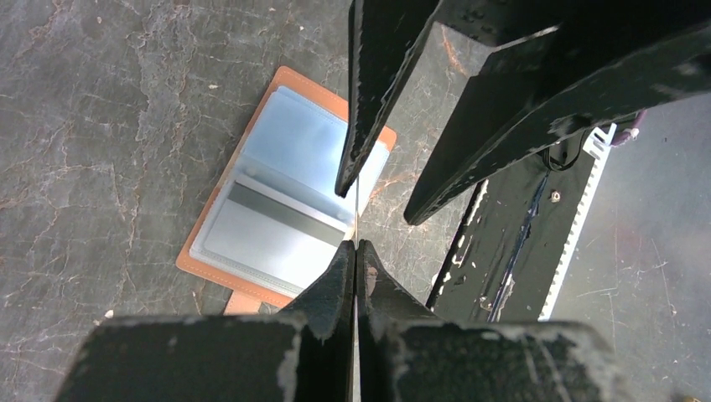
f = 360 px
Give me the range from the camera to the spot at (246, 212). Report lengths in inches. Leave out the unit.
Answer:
9.6
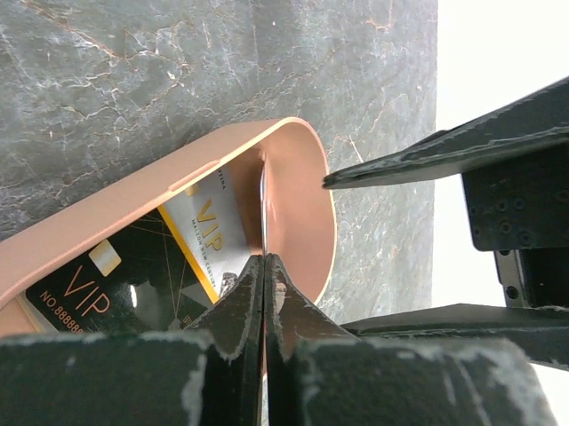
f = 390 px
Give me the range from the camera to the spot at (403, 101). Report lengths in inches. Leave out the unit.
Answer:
19.4
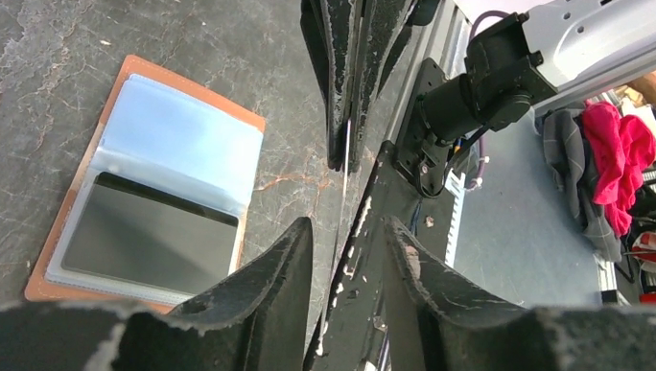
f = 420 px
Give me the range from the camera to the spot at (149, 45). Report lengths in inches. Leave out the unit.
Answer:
11.3
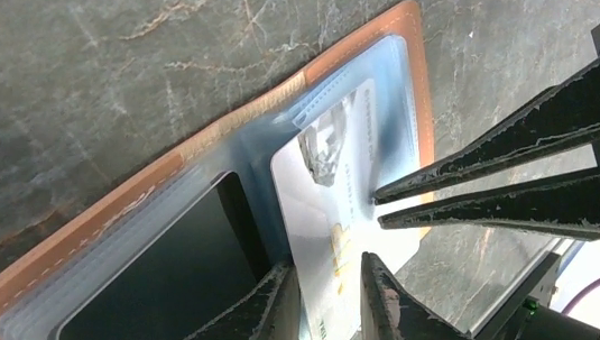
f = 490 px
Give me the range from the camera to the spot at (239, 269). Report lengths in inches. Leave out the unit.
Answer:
5.4
